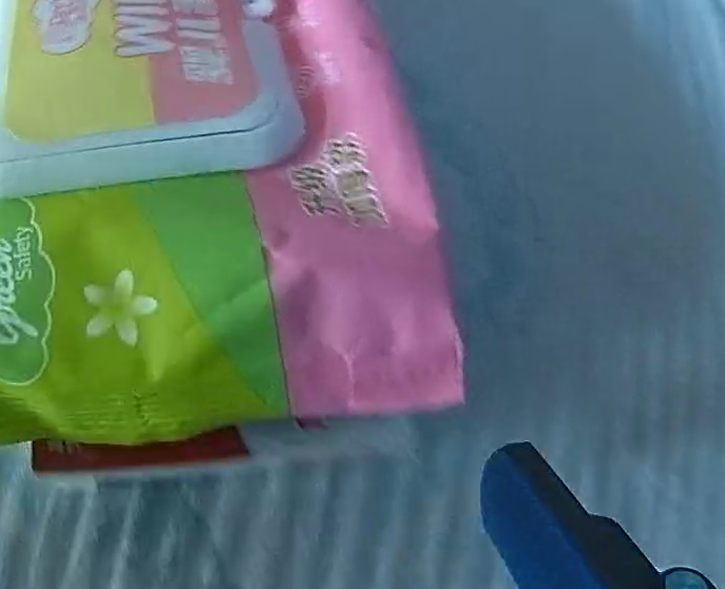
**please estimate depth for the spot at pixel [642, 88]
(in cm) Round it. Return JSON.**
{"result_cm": 18}

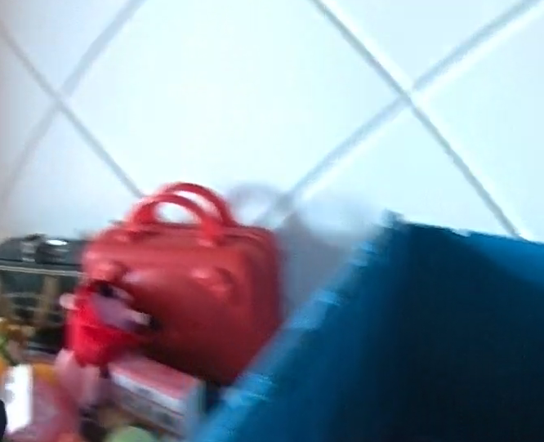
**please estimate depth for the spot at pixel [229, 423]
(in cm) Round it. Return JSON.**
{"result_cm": 22}

